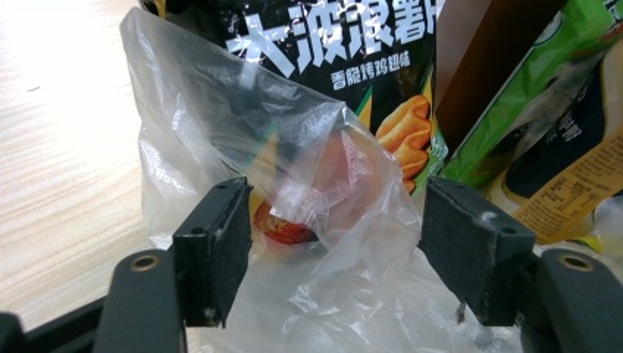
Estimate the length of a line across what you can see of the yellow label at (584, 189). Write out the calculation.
Actual size ≈ 2.7 cm
Endpoints: (565, 168), (597, 203)
Apparent size = √((597 - 565)² + (203 - 168)²) = 47 px
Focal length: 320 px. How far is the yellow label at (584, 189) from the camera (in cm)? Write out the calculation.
Distance = focal length × actual size / apparent size = 320 × 2.7 / 47 = 18.4 cm
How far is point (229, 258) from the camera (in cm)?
7.8
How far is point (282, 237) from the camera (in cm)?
17.6
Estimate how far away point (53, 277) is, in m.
0.164
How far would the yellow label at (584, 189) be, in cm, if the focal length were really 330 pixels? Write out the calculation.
Distance = focal length × actual size / apparent size = 330 × 2.7 / 47 = 19.0 cm
